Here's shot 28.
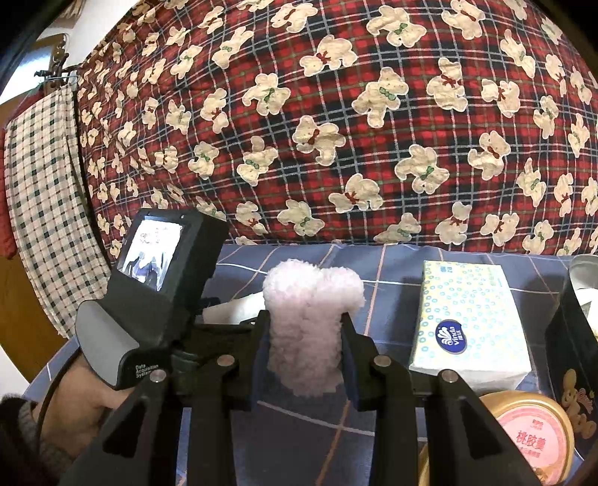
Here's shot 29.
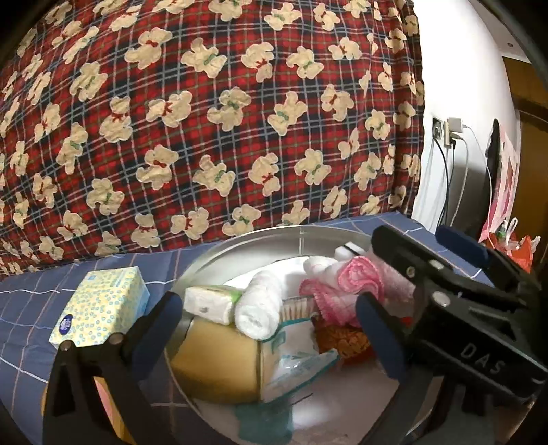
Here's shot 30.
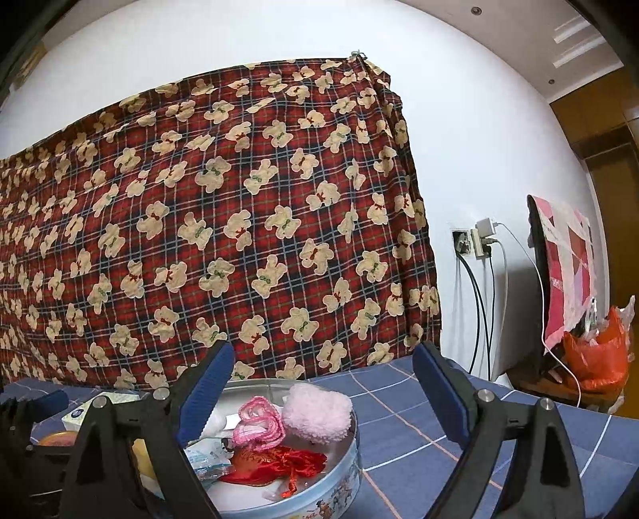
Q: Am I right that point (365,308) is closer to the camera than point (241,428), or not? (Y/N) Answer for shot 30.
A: N
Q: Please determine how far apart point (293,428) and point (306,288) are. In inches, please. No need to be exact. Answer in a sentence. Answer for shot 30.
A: The Euclidean distance from point (293,428) to point (306,288) measures 13 inches.
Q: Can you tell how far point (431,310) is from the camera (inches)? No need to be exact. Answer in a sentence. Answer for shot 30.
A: The range from the camera to point (431,310) is 22 inches.
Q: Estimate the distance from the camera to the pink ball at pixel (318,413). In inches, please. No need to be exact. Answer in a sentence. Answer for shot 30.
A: Along the camera's viewing axis, the pink ball at pixel (318,413) is 8 inches out.
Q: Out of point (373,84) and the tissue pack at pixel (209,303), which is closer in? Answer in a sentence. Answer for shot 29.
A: Of point (373,84) and the tissue pack at pixel (209,303), the one in front from the camera's view is the tissue pack at pixel (209,303).
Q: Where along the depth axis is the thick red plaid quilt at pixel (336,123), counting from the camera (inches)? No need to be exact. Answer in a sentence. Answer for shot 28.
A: The camera is separated from the thick red plaid quilt at pixel (336,123) by 10 inches.
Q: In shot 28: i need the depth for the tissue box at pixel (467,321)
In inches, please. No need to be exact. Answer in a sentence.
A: Measured from the camera, the tissue box at pixel (467,321) is 5 inches away.
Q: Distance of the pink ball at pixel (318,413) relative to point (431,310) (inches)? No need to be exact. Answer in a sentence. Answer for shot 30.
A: A string stretched from point (431,310) to the pink ball at pixel (318,413) would measure 17 inches.
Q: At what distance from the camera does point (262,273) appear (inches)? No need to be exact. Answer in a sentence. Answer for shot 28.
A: In camera coordinates, point (262,273) has a depth of 14 inches.
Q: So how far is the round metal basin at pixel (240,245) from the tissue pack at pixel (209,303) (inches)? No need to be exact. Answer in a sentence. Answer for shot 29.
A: The estimated distance from the tissue pack at pixel (209,303) to the round metal basin at pixel (240,245) is 4 inches.
